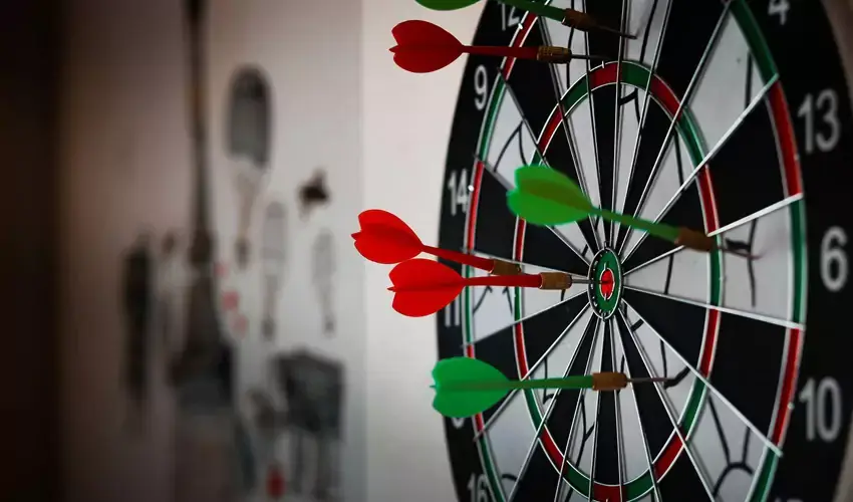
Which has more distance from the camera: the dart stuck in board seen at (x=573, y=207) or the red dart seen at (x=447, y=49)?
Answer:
the red dart
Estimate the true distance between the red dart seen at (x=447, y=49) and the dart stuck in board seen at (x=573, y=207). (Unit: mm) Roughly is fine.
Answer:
130 mm
